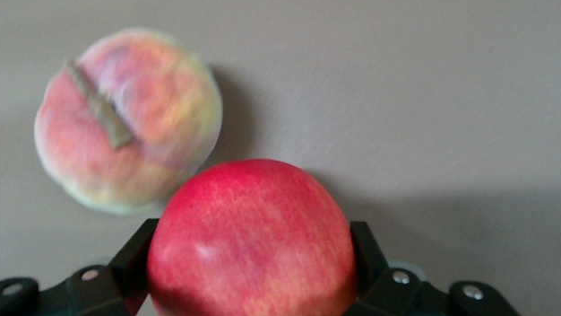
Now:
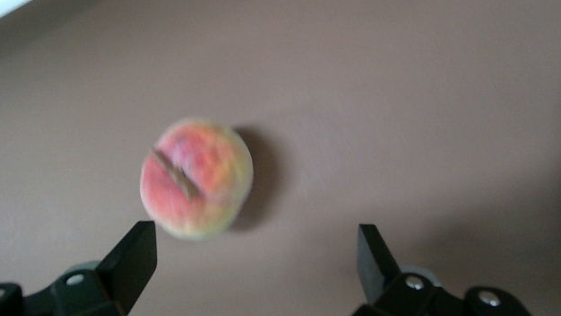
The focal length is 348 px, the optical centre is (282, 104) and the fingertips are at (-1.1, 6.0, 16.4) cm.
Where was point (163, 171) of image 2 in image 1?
[80, 96]
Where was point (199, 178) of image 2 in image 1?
[138, 116]
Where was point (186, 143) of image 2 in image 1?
[127, 60]
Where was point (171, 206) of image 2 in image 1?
[82, 154]
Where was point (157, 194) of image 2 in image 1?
[61, 132]
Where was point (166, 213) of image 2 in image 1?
[71, 164]
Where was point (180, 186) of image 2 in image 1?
[104, 124]
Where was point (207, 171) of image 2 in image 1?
[154, 107]
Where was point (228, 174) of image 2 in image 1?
[186, 119]
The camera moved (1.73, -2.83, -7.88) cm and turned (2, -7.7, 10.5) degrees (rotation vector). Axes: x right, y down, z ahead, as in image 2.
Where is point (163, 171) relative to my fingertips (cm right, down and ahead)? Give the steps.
Same point in image 1: (80, 96)
Lens distortion: small
Corrected for the turn = (80, 96) rotated by (-2, 7.7, -10.5) degrees = (141, 139)
Disparity in y = 139 − 171 = -32 px
Pixels from centre = 139 − 104 = 35 px
Depth = (focal length × move down − pixels from centre × move ahead) ÷ disparity = (348 × (-2.83) − 35 × (-7.88)) ÷ (-32) = (-984.84 − (-275.8)) ÷ (-32) = -709.04 ÷ (-32) = 22.2 cm
Right of the camera = (x − centre x) × depth ÷ focal length = (163 − 282) × 22.2 ÷ 348 = -7.6 cm
Down from the camera = (y − centre y) × depth ÷ focal length = (171 − 104) × 22.2 ÷ 348 = 4.3 cm
From the fingertips = (right, down, depth) − fingertips = (-7.6, 4.3, 22.2) − (-1.1, 6.0, 16.4) = (-6.5, -1.7, 5.8) cm
Is that point where the fingertips would close? no
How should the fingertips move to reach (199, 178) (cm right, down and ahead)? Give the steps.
Same point in image 1: (138, 116)
Lens distortion: small
Corrected for the turn = (138, 116) rotated by (-2, 7.7, -10.5) degrees = (195, 148)
Disparity in y = 148 − 178 = -30 px
Pixels from centre = 148 − 104 = 44 px
Depth = (focal length × move down − pixels from centre × move ahead) ÷ disparity = (348 × (-2.83) − 44 × (-7.88)) ÷ (-30) = (-984.84 − (-346.72)) ÷ (-30) = -638.12 ÷ (-30) = 21.3 cm
Right of the camera = (x − centre x) × depth ÷ focal length = (199 − 282) × 21.3 ÷ 348 = -5.1 cm
Down from the camera = (y − centre y) × depth ÷ focal length = (178 − 104) × 21.3 ÷ 348 = 4.5 cm
From the fingertips = (right, down, depth) − fingertips = (-5.1, 4.5, 21.3) − (-1.1, 6.0, 16.4) = (-4.0, -1.5, 4.9) cm
Is that point where the fingertips would close? no
